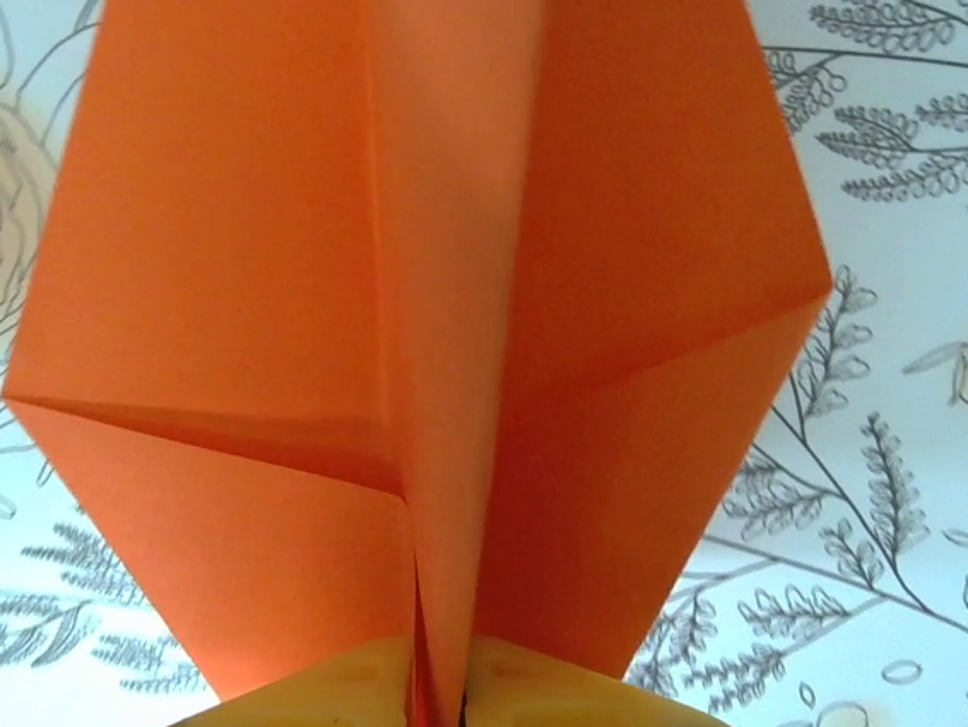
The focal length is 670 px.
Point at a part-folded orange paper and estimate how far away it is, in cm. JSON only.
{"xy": [426, 298], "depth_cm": 7.6}
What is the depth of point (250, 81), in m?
0.08
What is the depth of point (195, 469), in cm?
8.6
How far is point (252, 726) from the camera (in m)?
0.07
